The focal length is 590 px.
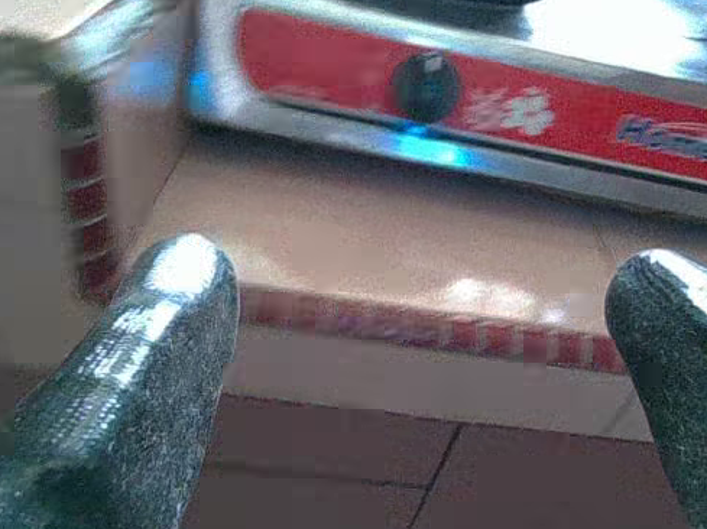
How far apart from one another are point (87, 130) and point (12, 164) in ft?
0.103

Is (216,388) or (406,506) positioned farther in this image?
(406,506)

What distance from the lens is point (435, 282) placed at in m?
0.310

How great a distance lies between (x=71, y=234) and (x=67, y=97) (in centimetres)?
6.2

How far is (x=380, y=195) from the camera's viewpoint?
0.360 meters

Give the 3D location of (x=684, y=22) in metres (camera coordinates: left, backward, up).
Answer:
(-0.286, -0.479, 0.209)

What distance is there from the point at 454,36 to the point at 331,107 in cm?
8.4

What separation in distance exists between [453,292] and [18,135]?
0.675 feet

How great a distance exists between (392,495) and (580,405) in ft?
0.773

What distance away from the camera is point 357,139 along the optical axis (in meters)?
0.341

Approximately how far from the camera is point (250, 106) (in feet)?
1.111

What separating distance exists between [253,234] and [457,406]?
14.4cm

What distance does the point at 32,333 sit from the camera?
11.70 inches

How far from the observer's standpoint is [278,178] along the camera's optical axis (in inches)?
14.01

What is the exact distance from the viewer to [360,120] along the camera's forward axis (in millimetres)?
340

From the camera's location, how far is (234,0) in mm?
328

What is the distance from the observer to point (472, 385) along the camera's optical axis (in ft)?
1.003

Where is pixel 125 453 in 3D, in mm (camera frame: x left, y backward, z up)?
(24, -63, -20)

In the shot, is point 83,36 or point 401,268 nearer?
point 83,36

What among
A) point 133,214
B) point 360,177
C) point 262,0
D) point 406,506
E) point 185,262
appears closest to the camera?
point 185,262

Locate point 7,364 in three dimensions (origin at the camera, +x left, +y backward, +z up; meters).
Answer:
(0.178, -0.315, -0.052)

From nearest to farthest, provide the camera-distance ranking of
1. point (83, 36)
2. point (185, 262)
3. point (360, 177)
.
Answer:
1. point (185, 262)
2. point (83, 36)
3. point (360, 177)

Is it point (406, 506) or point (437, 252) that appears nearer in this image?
point (437, 252)
